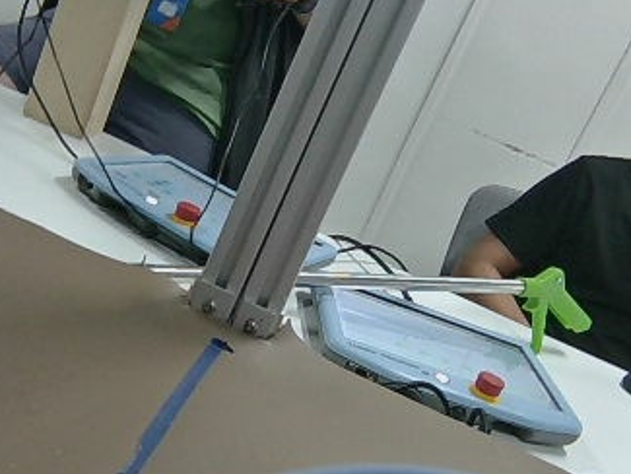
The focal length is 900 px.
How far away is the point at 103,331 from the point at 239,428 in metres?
0.11

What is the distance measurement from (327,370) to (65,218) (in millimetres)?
463

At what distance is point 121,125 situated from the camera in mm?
1529

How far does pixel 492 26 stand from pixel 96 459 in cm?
222.2

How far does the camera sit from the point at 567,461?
0.94 meters

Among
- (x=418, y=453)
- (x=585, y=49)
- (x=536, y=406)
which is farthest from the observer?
(x=585, y=49)

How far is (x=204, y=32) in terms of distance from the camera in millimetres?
1569

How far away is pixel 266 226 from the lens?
0.61m

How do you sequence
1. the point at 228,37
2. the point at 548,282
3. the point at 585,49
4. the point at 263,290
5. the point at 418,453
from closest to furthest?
the point at 418,453
the point at 263,290
the point at 548,282
the point at 228,37
the point at 585,49

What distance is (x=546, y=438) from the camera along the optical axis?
93.8cm

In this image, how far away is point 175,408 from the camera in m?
0.51

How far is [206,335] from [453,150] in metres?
2.02

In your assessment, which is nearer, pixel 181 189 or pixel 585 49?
pixel 181 189

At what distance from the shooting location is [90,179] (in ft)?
3.50

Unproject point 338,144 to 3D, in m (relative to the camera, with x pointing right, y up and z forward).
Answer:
(0.015, 0.061, 0.594)

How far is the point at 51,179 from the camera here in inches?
42.57

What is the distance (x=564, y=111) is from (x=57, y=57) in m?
1.62

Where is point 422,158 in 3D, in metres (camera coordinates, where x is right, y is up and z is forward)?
(0.303, 0.223, 2.564)

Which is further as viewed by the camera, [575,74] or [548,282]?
[575,74]

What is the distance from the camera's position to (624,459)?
1.01 m

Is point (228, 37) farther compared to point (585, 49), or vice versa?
point (585, 49)

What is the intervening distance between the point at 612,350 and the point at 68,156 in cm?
96.9

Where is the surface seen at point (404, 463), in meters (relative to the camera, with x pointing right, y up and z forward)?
(0.056, -0.142, 0.560)
